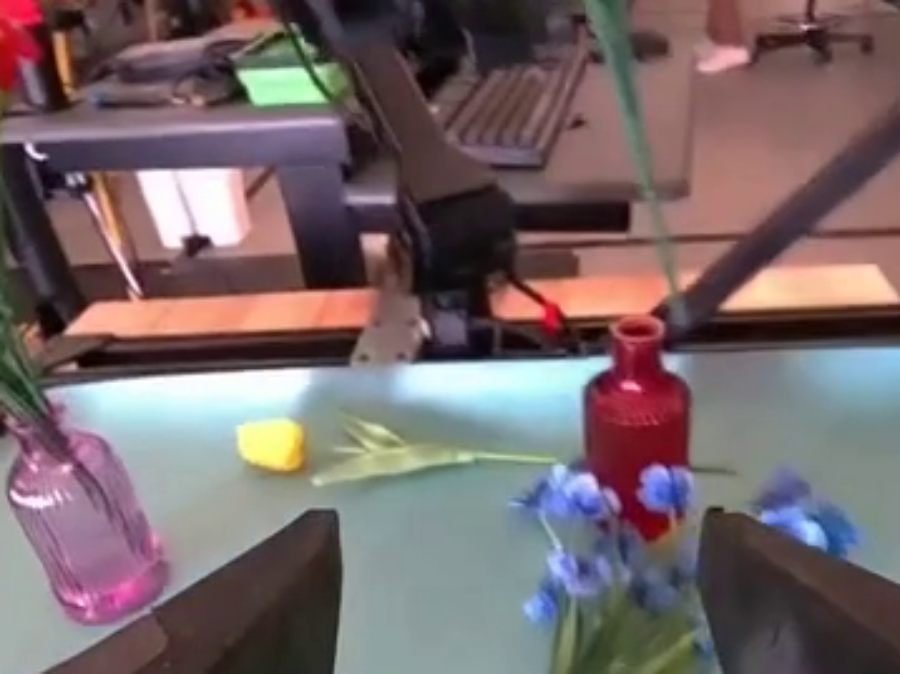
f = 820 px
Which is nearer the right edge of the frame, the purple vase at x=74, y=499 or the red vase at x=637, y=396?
The red vase.
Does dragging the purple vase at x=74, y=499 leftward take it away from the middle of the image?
Yes.
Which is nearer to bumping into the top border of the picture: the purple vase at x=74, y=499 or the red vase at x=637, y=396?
The red vase.
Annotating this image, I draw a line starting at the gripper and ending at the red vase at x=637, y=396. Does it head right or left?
Right.
